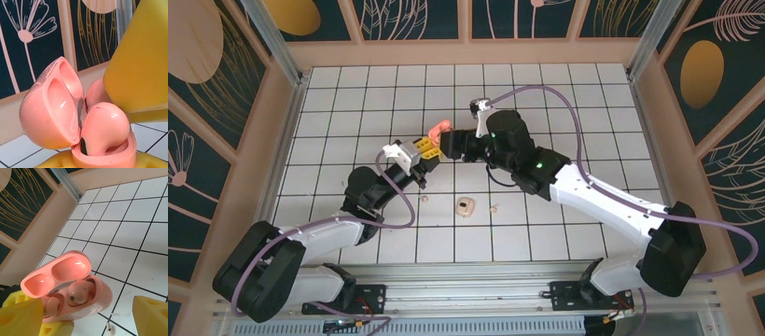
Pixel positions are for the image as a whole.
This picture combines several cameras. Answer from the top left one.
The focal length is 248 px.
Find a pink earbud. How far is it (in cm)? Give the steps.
Position in the image: (103, 126)
Edges: (81, 135), (128, 119)
Span in pixels = sqrt((128 - 81)**2 + (135 - 119)**2) = 50 px
Physical span ~ 1.5 cm
Distance = focal length * physical span / span in pixels = 248 * 1.5 / 50 = 7.4 cm
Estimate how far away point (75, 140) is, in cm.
7.6
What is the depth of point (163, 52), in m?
0.066
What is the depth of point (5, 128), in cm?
60.2
